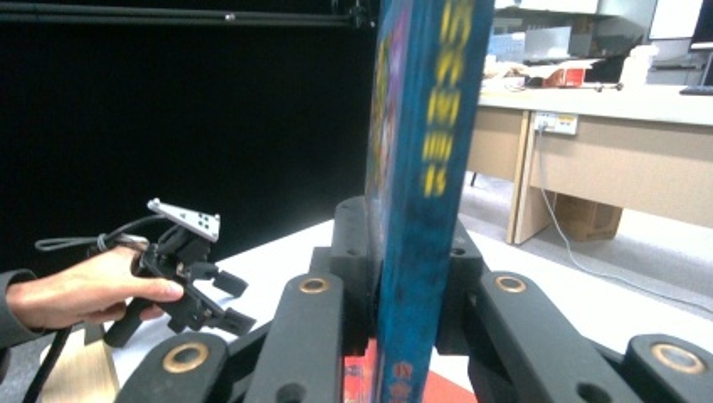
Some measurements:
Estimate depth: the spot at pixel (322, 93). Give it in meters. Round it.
around 1.4 m
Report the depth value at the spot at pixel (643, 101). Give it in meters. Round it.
around 1.3 m
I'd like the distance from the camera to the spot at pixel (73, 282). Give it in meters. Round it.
around 0.3 m
